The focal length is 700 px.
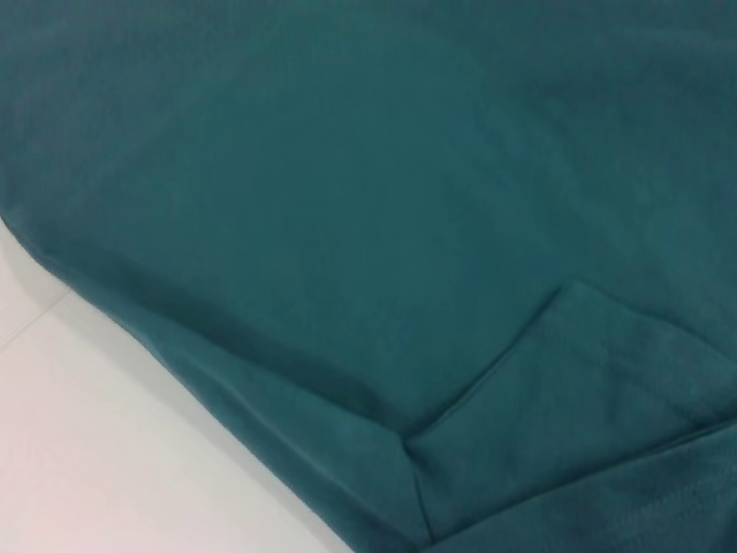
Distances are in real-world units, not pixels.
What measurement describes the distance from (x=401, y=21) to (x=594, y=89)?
0.283 feet

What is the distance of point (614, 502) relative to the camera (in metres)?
0.21

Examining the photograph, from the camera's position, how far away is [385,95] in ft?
0.93

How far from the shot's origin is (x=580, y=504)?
20.8 cm

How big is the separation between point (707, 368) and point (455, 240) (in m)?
0.09

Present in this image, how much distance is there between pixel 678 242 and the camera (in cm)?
23.2

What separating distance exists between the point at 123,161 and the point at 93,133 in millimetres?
24

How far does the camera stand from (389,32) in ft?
0.97

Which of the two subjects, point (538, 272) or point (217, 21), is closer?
point (538, 272)

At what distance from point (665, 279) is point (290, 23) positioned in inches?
7.45

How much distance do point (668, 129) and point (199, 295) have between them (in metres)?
0.18

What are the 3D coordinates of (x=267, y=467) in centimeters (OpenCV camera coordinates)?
(-3.1, 6.3, 23.5)

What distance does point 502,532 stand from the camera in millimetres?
211

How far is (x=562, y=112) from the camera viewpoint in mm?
261

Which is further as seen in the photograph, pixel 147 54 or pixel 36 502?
pixel 147 54

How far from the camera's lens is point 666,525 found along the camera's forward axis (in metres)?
0.20

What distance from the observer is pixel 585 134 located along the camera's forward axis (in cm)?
25.6

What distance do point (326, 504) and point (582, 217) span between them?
0.425 ft

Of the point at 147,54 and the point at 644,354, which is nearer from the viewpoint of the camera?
the point at 644,354

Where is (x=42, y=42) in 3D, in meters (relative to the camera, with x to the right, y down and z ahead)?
(-0.153, -0.115, 0.341)

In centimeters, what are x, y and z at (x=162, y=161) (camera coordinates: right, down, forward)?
(-8.3, -5.0, 29.5)
